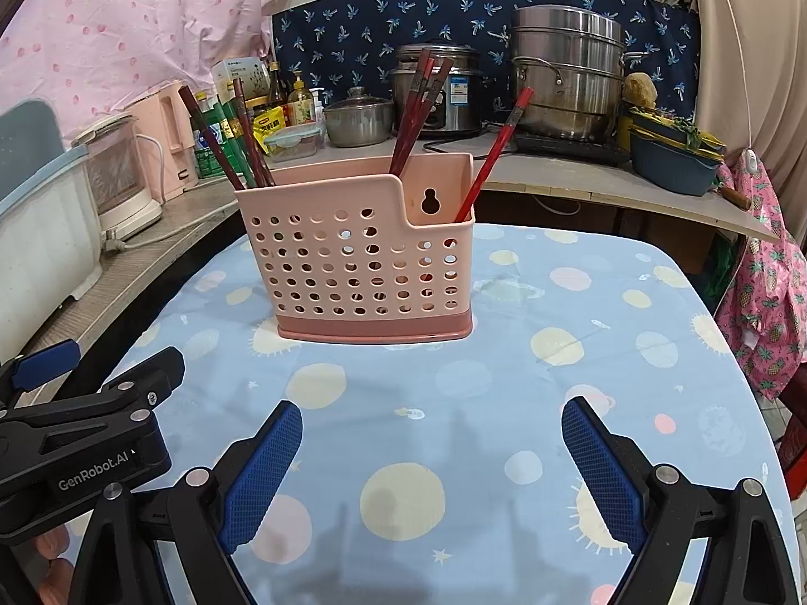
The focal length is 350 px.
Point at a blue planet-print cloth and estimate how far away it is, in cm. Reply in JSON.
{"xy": [432, 523], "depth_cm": 17.7}
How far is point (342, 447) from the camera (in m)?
0.218
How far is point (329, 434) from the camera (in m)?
0.226
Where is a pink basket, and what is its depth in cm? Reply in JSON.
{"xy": [358, 257], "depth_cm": 25.0}
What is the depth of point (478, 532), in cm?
17.0
